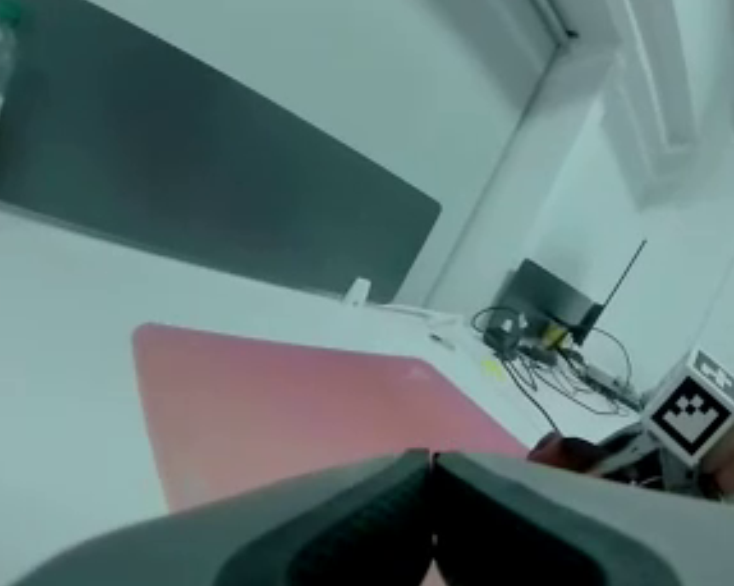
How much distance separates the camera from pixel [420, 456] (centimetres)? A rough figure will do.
approx. 10 cm
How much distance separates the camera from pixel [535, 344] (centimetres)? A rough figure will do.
approx. 130 cm
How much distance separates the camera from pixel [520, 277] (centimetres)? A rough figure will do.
approx. 108 cm
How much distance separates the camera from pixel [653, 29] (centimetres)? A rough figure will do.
approx. 99 cm
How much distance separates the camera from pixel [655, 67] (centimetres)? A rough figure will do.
approx. 118 cm
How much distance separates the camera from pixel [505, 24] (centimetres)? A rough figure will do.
approx. 94 cm
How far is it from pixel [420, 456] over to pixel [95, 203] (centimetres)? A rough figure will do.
approx. 50 cm
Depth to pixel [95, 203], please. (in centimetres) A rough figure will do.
approx. 43 cm
